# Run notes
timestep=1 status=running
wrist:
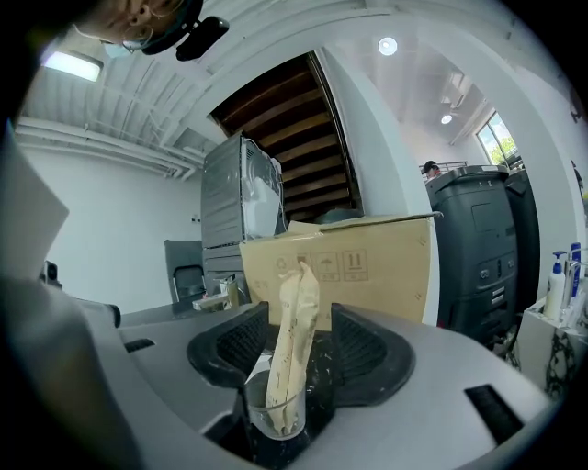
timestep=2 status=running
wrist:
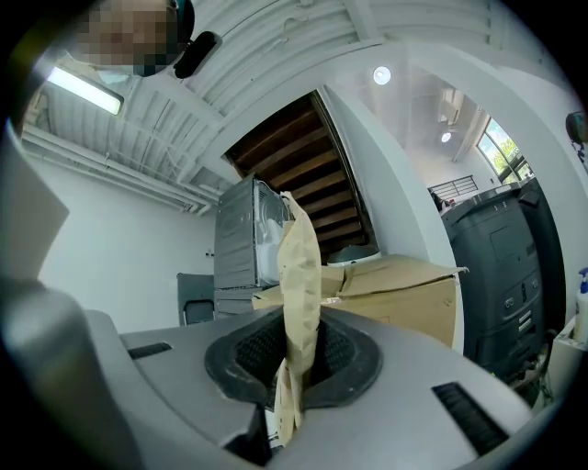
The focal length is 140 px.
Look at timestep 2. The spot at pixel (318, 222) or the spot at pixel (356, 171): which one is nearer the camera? the spot at pixel (356, 171)
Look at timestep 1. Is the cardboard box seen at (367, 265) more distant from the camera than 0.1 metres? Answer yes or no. yes
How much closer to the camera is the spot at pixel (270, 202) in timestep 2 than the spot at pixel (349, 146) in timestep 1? 0.61 metres
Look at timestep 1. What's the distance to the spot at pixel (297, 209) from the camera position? approximately 2.43 metres
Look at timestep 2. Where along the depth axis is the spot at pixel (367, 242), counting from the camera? approximately 2.15 metres
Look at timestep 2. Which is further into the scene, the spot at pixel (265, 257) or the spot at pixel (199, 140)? the spot at pixel (199, 140)
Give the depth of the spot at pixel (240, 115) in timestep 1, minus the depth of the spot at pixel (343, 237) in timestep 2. -0.97 metres
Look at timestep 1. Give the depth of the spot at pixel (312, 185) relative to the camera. approximately 2.03 metres
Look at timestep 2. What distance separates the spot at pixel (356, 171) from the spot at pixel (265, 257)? approximately 1.70 metres
